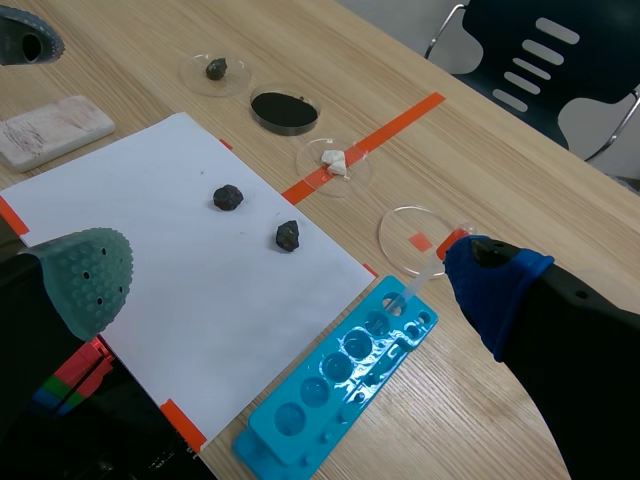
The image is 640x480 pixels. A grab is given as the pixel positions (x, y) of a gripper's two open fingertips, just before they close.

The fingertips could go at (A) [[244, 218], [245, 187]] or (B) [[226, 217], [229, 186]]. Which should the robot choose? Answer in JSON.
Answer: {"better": "B", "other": "slips"}

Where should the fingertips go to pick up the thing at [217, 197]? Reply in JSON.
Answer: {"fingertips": [[215, 218], [240, 185]]}

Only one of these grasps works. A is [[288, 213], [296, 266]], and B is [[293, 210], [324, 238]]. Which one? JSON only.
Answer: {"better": "A", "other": "misses"}

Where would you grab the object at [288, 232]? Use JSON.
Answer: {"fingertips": [[264, 241], [307, 237]]}

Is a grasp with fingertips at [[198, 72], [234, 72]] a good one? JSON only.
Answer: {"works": true}

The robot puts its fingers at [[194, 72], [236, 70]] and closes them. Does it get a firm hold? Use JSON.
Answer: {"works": true}

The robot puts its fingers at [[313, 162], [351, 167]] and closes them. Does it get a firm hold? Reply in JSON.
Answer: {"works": true}

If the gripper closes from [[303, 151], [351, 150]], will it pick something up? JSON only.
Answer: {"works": false, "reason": "slips"}

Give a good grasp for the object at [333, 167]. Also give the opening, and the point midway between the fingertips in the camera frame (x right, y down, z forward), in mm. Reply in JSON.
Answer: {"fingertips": [[311, 159], [355, 171]], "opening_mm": 52, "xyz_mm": [8, -84, 452]}

